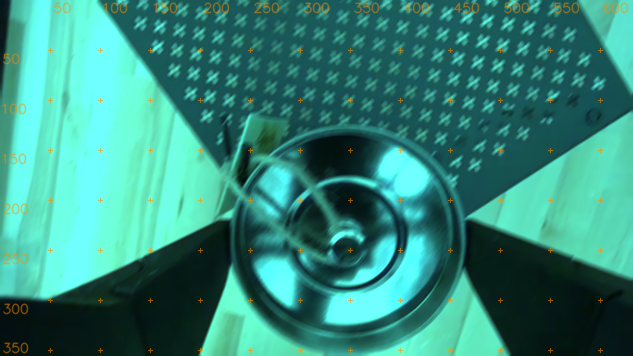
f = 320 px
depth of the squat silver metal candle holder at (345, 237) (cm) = 9
